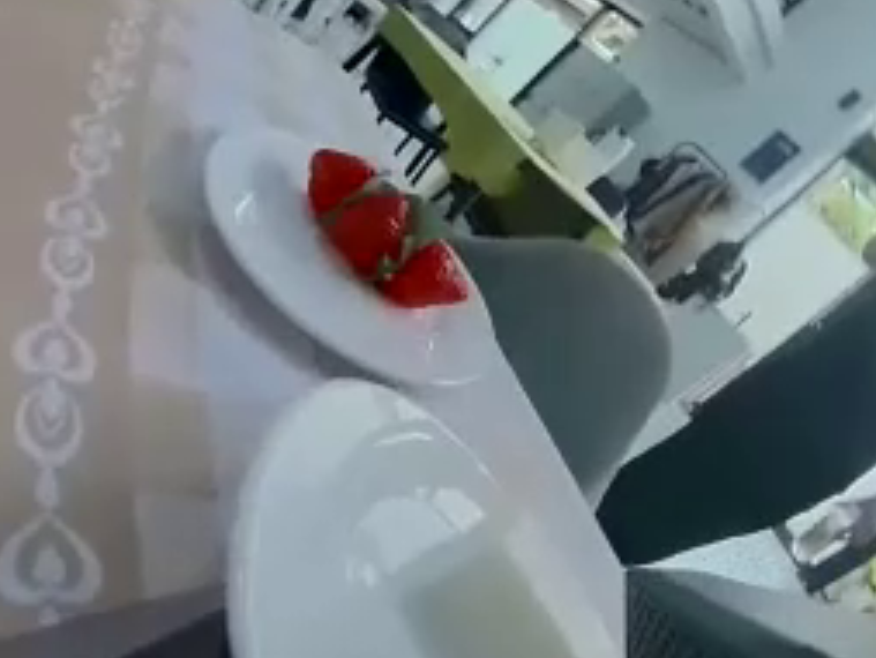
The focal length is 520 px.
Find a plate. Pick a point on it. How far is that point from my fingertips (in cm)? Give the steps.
Where the fingertips would meet: pixel (517, 567), depth: about 11.0 cm
Plate: pixel (254, 171), depth: about 19.8 cm
Ahead = object depth - fingertip depth = 19.8 - 11.0 = 8.8 cm
Right of the fingertips: about -10.0 cm
Down from the fingertips: about -11.6 cm
Total distance = sqrt(ahead^2 + right^2 + down^2) = sqrt(8.8^2 + (-10.0)^2 + (-11.6)^2) = 17.7 cm
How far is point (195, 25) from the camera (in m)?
0.27
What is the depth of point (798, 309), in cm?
355.1
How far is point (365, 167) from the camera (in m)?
0.22
